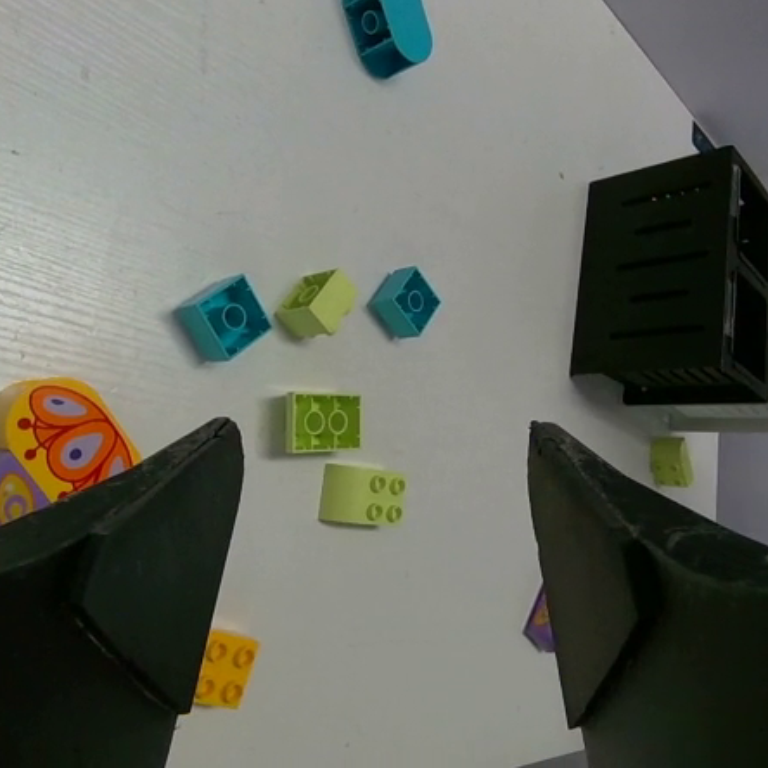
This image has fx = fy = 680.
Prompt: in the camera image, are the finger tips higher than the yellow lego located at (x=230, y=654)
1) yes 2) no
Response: 1) yes

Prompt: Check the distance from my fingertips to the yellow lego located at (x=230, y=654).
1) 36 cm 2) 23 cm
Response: 2) 23 cm

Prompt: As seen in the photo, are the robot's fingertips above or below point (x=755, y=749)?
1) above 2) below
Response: 1) above

